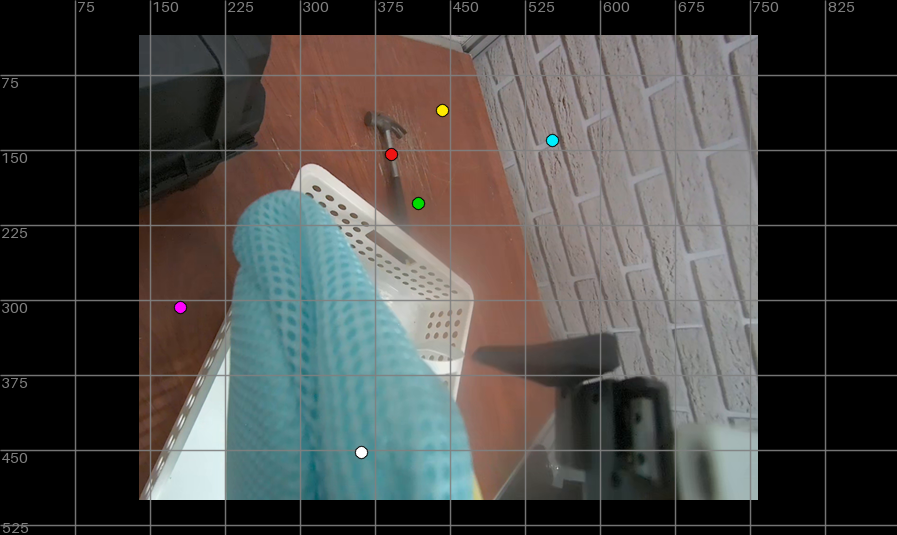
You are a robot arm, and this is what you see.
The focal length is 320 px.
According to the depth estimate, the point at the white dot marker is 7 centimeters from the camera.
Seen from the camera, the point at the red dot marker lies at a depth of 47 centimeters.
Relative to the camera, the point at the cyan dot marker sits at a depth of 70 centimeters.
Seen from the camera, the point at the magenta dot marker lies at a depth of 24 centimeters.
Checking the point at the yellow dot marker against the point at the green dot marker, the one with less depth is the point at the green dot marker.
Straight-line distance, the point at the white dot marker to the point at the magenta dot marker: 27 centimeters.
